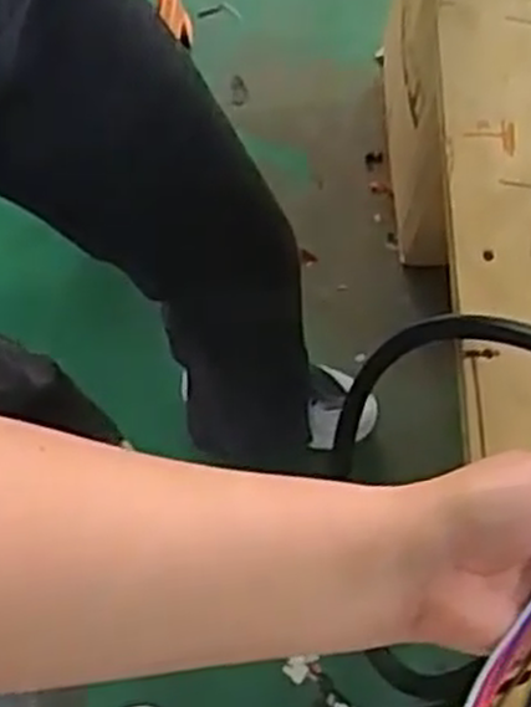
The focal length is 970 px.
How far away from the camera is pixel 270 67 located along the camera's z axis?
4.841 ft

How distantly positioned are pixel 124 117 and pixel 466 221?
29.2 cm

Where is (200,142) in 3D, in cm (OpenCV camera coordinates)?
(-5.1, -16.9, 78.0)

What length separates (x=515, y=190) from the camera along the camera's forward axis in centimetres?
61.5

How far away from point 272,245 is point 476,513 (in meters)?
0.543

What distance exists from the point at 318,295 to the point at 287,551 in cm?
107.0

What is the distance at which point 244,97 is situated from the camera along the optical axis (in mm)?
1468

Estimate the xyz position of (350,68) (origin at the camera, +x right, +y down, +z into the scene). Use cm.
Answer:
(12.8, -43.1, 145.5)

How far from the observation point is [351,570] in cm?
33.6

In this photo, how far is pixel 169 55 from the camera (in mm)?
713

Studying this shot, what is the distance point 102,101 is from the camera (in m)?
0.735

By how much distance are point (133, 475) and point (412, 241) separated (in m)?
1.004

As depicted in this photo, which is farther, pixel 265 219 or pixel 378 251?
pixel 378 251

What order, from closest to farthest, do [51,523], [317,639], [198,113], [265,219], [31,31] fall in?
[51,523] → [317,639] → [31,31] → [198,113] → [265,219]

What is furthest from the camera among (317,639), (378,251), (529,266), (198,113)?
(378,251)

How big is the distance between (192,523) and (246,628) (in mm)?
41

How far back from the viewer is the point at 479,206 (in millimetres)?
608

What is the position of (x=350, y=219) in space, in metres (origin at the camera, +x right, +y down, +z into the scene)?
(0.122, -0.194, 1.395)

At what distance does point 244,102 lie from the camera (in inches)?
57.94

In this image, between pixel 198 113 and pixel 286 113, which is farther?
pixel 286 113

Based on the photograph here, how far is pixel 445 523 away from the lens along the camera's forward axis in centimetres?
34.3

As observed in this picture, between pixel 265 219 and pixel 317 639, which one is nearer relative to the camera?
pixel 317 639

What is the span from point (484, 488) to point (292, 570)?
7.8cm
